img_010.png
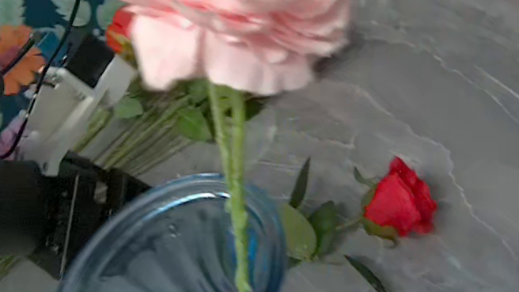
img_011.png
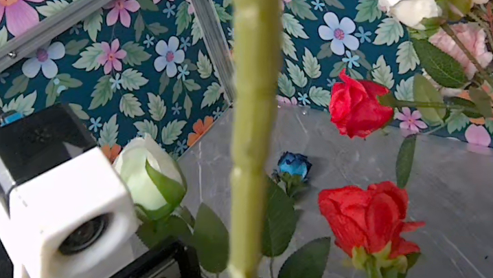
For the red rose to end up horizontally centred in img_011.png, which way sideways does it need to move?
Left.

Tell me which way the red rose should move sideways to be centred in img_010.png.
Left.

